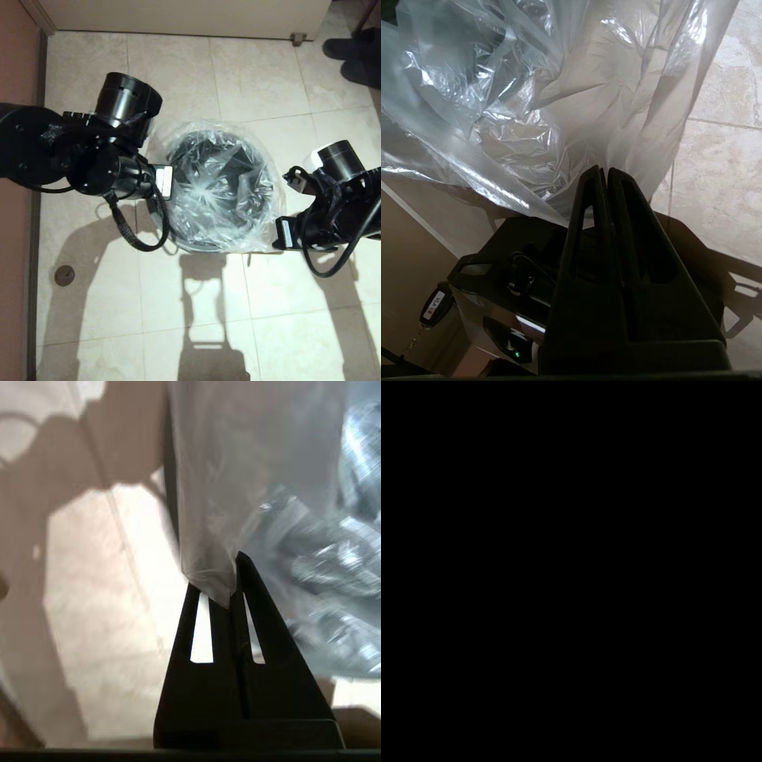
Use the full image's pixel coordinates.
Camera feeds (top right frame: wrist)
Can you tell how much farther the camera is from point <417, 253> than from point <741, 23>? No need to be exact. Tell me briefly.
That's about 0.88 m.

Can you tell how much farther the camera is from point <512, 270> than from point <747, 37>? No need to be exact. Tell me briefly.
That's about 0.15 m.

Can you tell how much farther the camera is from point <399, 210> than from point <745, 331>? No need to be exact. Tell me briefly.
That's about 0.39 m.

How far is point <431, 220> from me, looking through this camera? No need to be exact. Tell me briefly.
About 1.13 m.

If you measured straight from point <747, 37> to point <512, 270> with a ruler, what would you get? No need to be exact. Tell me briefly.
Estimated: 0.39 m.

